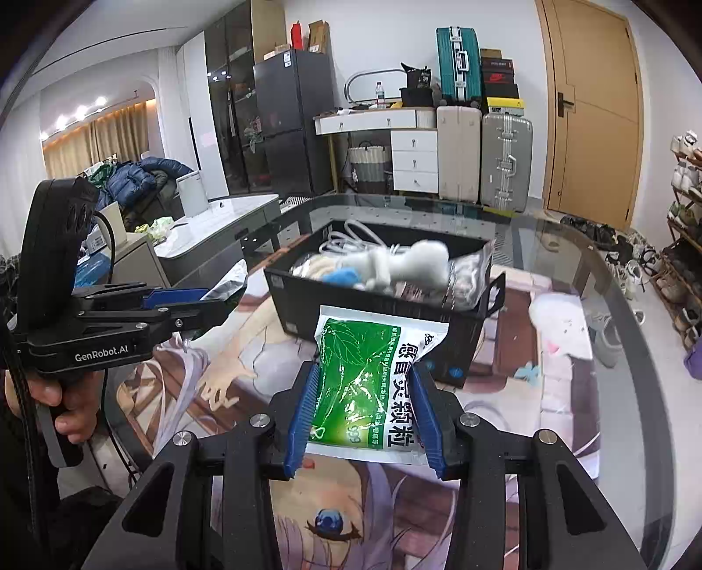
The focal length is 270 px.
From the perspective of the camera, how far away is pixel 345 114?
1.691 metres

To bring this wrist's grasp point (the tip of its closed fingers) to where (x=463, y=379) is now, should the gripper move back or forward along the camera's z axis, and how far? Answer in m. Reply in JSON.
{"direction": "forward", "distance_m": 0.057}

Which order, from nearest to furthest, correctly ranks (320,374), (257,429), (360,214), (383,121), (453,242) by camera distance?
(257,429) < (320,374) < (453,242) < (360,214) < (383,121)

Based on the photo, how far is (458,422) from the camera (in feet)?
0.243

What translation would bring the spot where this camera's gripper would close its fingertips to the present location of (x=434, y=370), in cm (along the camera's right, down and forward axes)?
(5.2, 1.3, 6.4)

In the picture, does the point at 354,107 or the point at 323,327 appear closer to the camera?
the point at 323,327

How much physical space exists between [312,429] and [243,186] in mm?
3186

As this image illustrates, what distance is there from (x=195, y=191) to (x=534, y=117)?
2.409m

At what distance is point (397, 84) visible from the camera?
1.649m

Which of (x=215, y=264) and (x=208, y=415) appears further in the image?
(x=215, y=264)

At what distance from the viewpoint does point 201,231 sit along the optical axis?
0.886 meters

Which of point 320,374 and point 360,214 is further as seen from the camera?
point 360,214

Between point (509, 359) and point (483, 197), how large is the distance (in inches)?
70.60

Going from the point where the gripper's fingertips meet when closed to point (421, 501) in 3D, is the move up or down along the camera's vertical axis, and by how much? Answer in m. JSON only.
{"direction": "down", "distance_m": 0.084}

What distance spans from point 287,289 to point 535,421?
0.224 meters

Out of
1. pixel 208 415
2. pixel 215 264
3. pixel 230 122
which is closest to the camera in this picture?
pixel 208 415

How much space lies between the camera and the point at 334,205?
68.1 cm

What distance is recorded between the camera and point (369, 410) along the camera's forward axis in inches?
4.12

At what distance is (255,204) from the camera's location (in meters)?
1.053

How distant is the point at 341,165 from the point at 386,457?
253.9 cm

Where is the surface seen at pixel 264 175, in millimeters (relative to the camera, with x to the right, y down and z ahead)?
(-1015, -1312, 2406)

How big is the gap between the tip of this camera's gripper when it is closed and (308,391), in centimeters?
3.7

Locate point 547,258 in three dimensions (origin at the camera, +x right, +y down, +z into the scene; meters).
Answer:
(0.316, -0.078, 0.381)

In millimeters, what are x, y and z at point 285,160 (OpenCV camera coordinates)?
(-706, -1299, 2121)

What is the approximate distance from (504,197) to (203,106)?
3.257 m

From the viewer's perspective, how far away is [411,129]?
5.218 feet

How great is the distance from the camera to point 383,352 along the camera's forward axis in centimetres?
12.4
